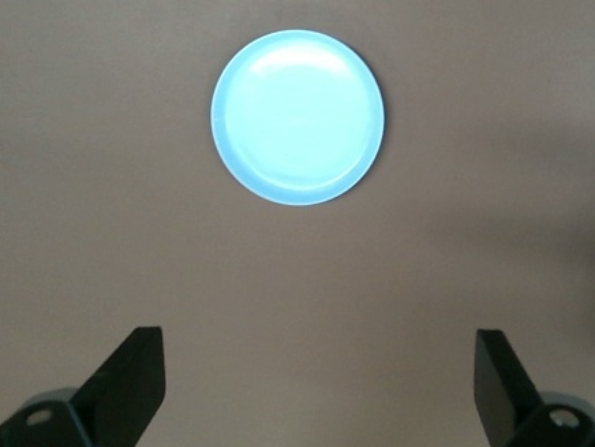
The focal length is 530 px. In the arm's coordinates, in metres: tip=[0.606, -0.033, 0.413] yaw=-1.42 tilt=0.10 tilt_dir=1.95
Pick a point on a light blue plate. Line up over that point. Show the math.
Light blue plate: pixel (298, 105)
Going straight down, the gripper lands at: (380, 173)
Error right in the picture ≈ -0.087 m
Error up in the picture ≈ 0.075 m
Picture right, in the arm's axes = (cos(yaw), sin(yaw)) = (cos(-1.42), sin(-1.42)) = (0.150, -0.989)
Picture up, in the arm's axes = (-sin(yaw), cos(yaw)) = (0.989, 0.150)
Move = error right * picture right + error up * picture up = -0.087 * (0.150, -0.989) + 0.075 * (0.989, 0.150) = (0.061, 0.097) m
New position = tip + move = (0.606, -0.033) + (0.061, 0.097) = (0.667, 0.064) m
Distance to move = sqrt(0.061^2 + 0.097^2) = 0.115 m
Lined up before the move (within 0.02 m)? 0.115 >= 0.02, so no
